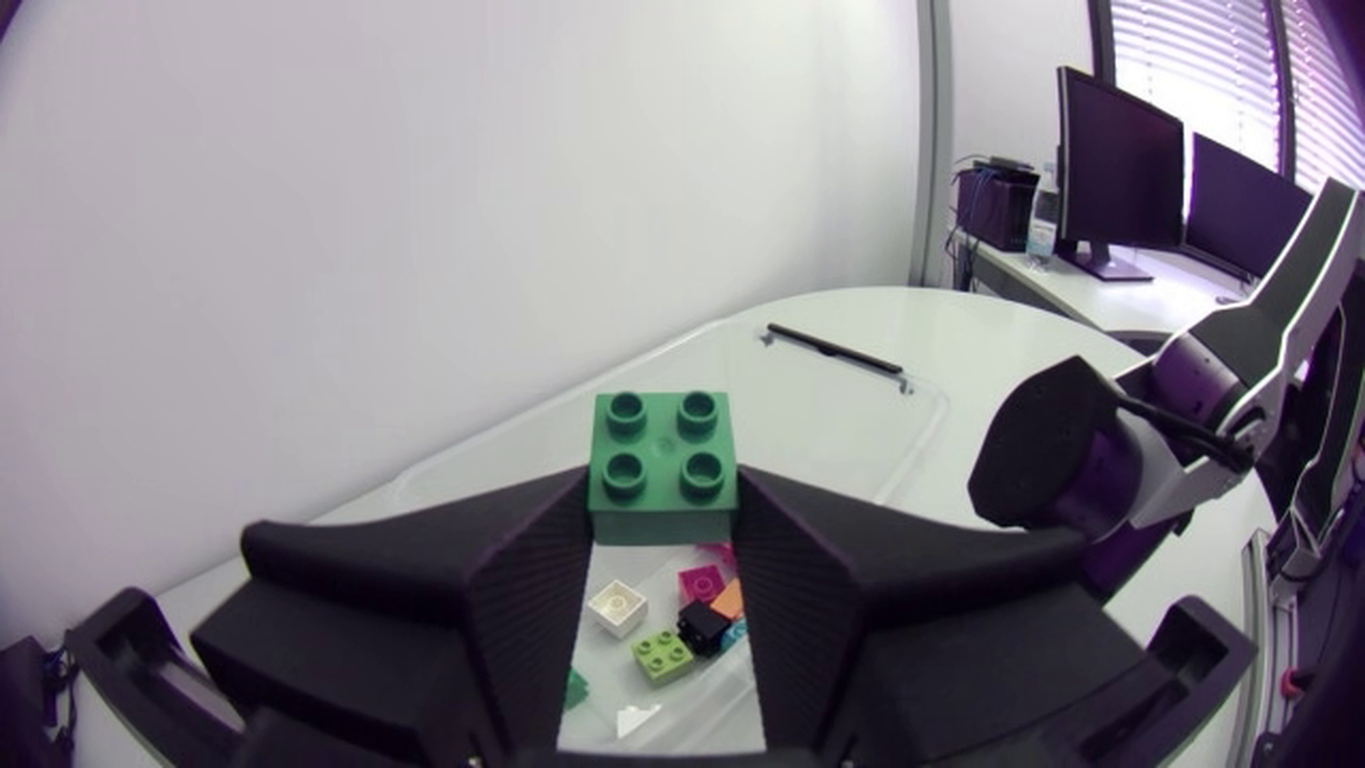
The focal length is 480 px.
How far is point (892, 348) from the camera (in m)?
0.670
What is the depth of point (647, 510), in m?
0.094
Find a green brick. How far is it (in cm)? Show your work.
Position in the image: (662, 468)
Edge pixels: (663, 393), (663, 545)
Apparent span = 545 - 393 = 152 px
Actual span ~ 3.5 cm
Depth = focal length * actual span / apparent span = 480 * 3.5 / 152 = 11.1 cm
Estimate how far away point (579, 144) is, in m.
0.544
